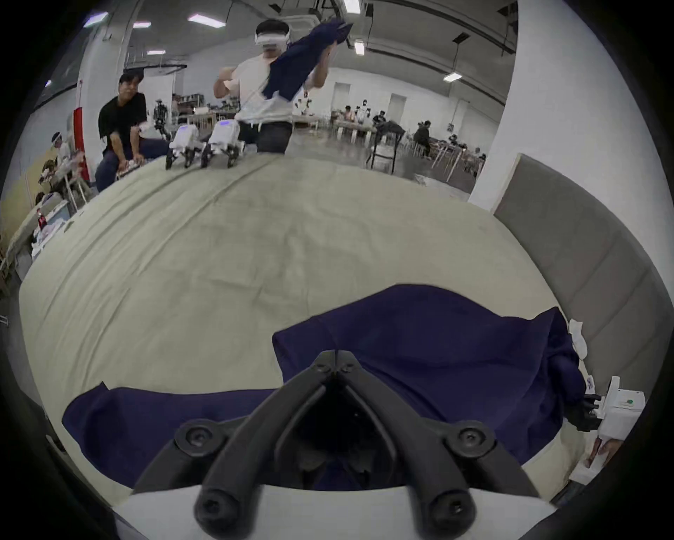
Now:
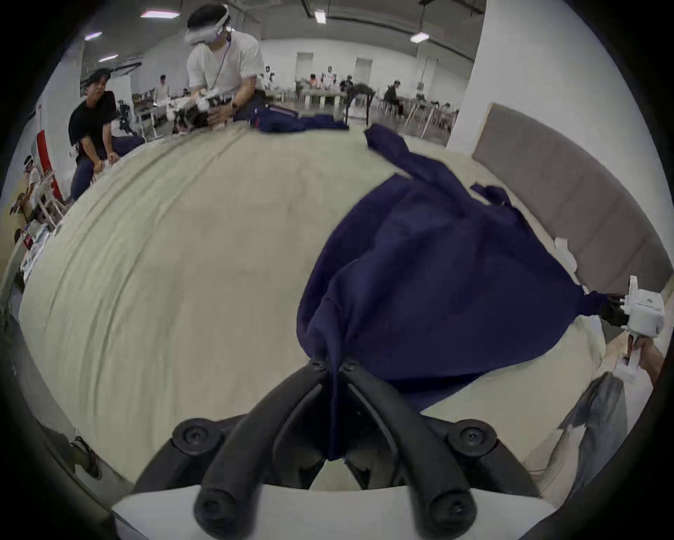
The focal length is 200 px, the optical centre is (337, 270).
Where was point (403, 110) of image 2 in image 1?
[430, 152]
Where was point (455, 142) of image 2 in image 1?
[478, 195]
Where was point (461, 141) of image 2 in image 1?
[484, 194]
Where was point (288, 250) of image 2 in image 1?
[238, 358]
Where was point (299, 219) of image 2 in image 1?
[261, 316]
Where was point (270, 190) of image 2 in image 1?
[245, 265]
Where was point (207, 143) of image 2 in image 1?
[213, 178]
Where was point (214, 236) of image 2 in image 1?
[178, 317]
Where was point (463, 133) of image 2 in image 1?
[487, 184]
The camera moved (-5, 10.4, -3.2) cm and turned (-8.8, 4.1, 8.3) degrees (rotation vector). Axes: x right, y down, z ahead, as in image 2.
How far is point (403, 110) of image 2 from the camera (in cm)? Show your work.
Match in image 1: (430, 152)
Lens distortion: too large to triangulate
Depth ≈ 486.7 cm
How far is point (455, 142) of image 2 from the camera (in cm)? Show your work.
Match in image 1: (478, 195)
Lens distortion: too large to triangulate
Depth ≈ 111.7 cm
